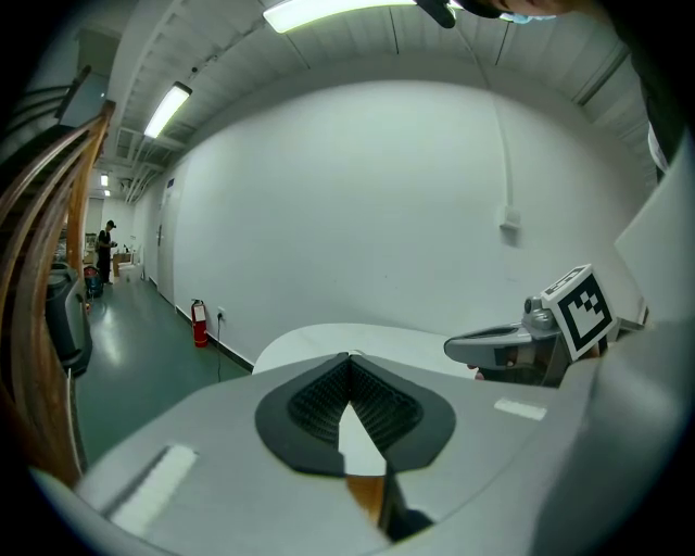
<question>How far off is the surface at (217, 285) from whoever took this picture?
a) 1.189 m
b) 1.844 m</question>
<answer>a) 1.189 m</answer>
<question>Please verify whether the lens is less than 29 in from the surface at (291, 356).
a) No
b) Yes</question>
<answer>b) Yes</answer>
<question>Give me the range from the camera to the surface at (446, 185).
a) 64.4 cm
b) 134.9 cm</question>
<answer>a) 64.4 cm</answer>
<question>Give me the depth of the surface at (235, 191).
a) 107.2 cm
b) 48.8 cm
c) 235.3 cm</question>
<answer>a) 107.2 cm</answer>
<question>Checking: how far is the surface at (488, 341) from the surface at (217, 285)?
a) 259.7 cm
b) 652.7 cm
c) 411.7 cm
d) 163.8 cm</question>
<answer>d) 163.8 cm</answer>
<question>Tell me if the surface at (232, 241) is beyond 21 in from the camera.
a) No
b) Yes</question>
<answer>b) Yes</answer>
